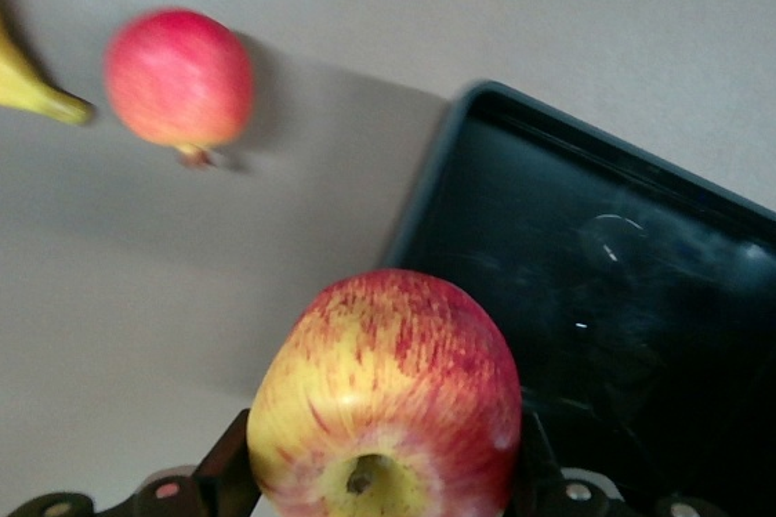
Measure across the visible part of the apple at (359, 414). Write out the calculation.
True size: about 6.6 cm
Endpoints: (255, 396), (518, 443)
Size in the image = sqrt((518 - 255)^2 + (443 - 396)^2) = 267 px
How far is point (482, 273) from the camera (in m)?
0.390
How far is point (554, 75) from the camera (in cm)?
35.6
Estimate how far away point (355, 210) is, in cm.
37.6
